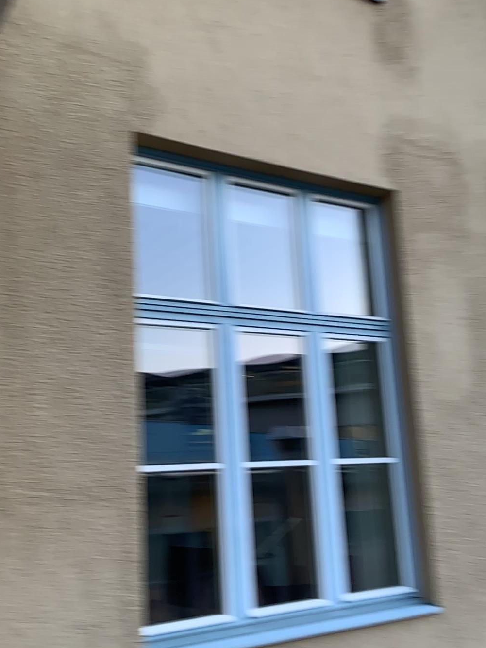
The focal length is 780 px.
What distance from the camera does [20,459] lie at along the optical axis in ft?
10.6

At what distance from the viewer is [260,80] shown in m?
4.37

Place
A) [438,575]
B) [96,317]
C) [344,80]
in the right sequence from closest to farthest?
1. [96,317]
2. [438,575]
3. [344,80]

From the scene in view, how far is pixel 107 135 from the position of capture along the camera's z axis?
3.76 metres

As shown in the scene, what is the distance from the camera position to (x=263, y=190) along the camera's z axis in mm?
4401

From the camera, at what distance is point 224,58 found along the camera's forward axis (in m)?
4.26

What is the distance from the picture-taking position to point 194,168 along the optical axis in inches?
161

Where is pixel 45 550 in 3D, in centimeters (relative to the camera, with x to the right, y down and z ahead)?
(-82, 94, 320)

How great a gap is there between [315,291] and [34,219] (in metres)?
1.71

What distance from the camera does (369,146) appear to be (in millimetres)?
4758

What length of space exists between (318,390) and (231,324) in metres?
0.65

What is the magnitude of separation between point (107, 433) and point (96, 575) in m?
0.60

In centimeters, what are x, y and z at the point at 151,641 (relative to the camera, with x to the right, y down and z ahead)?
(-41, 140, 342)

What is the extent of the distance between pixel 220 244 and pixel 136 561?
1.70 metres

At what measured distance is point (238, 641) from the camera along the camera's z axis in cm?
363

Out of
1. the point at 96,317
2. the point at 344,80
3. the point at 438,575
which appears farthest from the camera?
the point at 344,80

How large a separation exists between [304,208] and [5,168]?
1.80 metres

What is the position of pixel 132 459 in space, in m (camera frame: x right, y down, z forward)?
(-0.50, 0.61, 3.49)

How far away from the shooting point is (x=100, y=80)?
3796 mm

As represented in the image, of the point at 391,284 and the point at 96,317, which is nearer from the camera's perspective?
the point at 96,317

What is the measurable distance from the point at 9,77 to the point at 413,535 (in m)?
3.22
